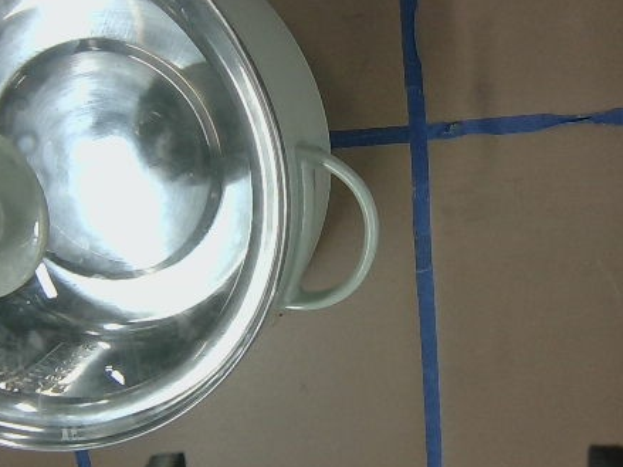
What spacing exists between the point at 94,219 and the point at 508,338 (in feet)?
0.826

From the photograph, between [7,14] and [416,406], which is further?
[416,406]

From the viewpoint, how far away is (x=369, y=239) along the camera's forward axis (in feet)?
0.905

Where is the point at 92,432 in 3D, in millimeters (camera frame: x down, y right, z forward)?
(90, -99, 303)

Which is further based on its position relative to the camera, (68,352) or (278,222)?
(68,352)

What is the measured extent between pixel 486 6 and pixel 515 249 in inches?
5.50

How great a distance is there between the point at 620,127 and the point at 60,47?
11.89 inches

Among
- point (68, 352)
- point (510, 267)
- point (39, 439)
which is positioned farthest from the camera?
point (510, 267)

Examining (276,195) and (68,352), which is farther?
(68,352)

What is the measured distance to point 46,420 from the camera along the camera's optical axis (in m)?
0.310

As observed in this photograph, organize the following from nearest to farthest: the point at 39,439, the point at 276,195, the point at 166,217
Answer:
the point at 276,195
the point at 39,439
the point at 166,217

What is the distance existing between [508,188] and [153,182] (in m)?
0.199

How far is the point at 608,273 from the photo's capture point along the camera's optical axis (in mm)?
380

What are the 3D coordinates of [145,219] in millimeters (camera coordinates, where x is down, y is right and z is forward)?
(-8, -89, 357)

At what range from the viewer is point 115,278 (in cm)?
36.3

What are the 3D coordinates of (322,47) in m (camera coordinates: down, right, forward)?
(-0.106, 0.006, 0.372)

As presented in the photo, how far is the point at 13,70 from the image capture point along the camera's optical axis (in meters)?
0.345

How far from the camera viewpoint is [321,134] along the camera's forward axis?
321 millimetres

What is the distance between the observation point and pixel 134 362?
1.042 ft

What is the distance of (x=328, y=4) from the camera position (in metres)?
0.366

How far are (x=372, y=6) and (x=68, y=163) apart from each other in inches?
7.31

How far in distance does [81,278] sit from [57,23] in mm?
134

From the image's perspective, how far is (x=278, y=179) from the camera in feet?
0.868
